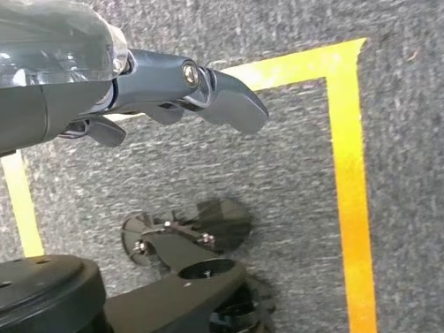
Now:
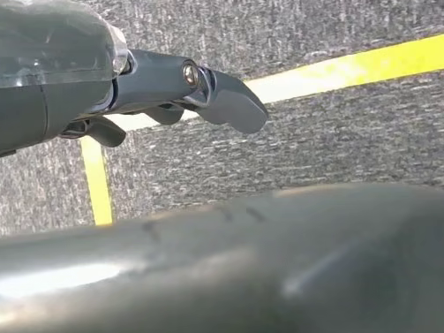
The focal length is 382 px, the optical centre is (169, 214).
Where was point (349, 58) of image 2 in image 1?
[246, 67]
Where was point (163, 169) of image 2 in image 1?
[84, 172]
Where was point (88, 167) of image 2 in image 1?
[8, 174]
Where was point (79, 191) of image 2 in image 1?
[0, 198]
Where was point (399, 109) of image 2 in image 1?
[289, 111]
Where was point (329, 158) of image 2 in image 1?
[235, 156]
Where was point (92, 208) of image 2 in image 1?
[14, 215]
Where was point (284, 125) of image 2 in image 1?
[194, 127]
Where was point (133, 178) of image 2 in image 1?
[55, 183]
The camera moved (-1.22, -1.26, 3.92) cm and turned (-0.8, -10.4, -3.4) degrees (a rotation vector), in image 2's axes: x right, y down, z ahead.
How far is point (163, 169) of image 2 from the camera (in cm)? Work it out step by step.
In image 1: (84, 172)
Lens distortion: small
Corrected for the turn = (84, 172) rotated by (0.8, 10.4, 3.4) degrees = (157, 165)
Shift in x = 157 - 163 = -6 px, too small to triangulate
Estimated depth ≈ 74.5 cm
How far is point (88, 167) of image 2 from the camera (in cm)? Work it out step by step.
In image 1: (8, 174)
Lens distortion: small
Corrected for the turn = (8, 174) rotated by (0.8, 10.4, 3.4) degrees = (87, 164)
Shift in y = 164 - 167 = -3 px, too small to triangulate
Estimated depth ≈ 80.5 cm
